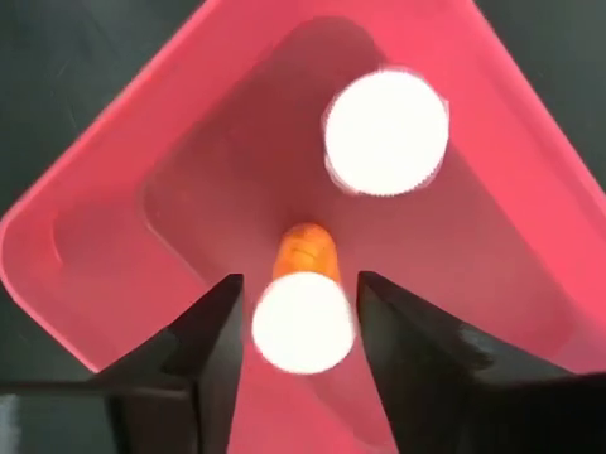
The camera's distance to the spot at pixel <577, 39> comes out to 142 mm.
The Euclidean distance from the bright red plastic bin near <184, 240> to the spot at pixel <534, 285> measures 140 mm.
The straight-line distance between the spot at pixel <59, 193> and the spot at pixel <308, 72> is 91 mm.
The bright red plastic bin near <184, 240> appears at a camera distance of 166 mm.
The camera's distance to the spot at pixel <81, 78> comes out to 150 mm.
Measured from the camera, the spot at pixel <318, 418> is 182 mm away.
